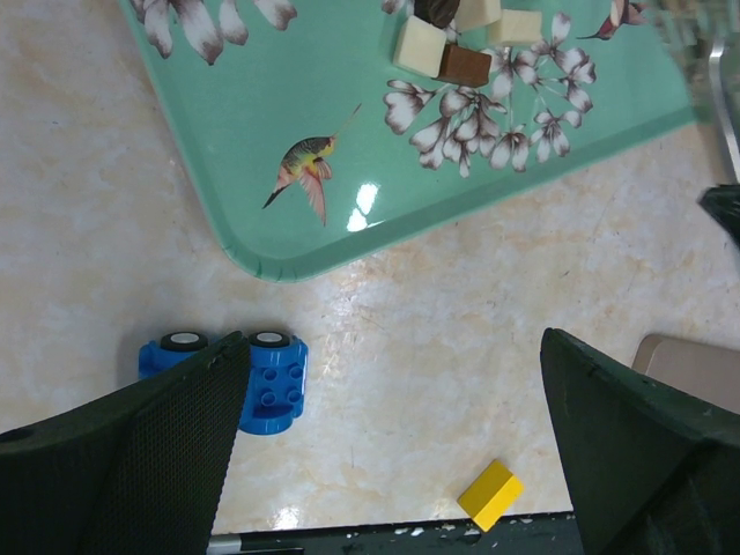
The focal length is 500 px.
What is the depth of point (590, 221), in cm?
41.8
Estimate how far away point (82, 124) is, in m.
0.246
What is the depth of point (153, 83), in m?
0.243
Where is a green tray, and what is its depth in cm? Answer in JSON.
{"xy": [263, 89], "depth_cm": 27.5}
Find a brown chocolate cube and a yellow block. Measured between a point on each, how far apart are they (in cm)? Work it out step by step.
Brown chocolate cube: at (464, 69), depth: about 31.1 cm
Yellow block: at (494, 490), depth: about 41.6 cm
Difference across the image: about 31.1 cm
Depth difference = 41.6 - 31.1 = 10.5 cm
Distance = sqrt(difference across the image^2 + depth difference^2) = sqrt(31.1^2 + 10.5^2) = 32.8 cm
